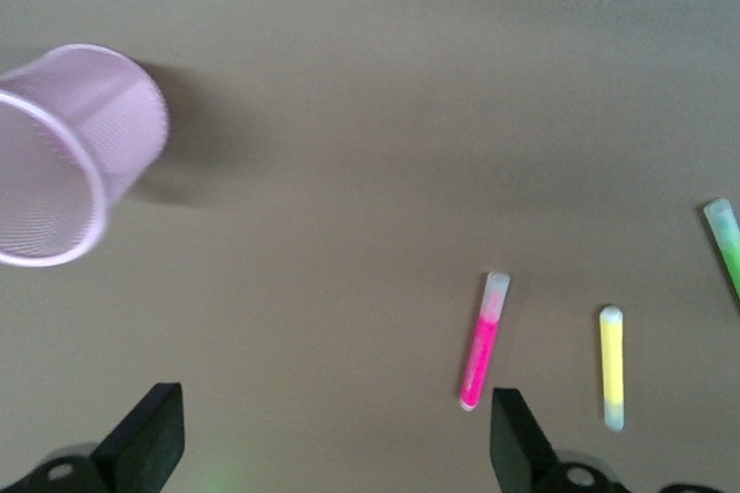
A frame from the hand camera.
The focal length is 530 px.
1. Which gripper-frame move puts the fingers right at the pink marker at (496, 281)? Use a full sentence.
In the tool frame, the pink marker is offset from the fingertips by 10.0 centimetres right, 0.0 centimetres up and 21.1 centimetres forward.
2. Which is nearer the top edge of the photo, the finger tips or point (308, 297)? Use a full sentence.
Point (308, 297) is nearer the top of the photo than the finger tips.
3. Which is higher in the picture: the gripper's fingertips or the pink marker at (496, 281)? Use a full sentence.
The pink marker at (496, 281) is higher in the picture.
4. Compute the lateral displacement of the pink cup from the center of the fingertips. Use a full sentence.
The left-right offset of the pink cup with respect to the end effector is 18.7 centimetres left.
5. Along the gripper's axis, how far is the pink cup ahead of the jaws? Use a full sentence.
The approach depth from the fingertips to the pink cup is about 15.9 centimetres.
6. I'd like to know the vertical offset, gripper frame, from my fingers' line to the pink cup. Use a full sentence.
To line the gripper up with the pink cup in its own frame, it must move 9.3 centimetres up.
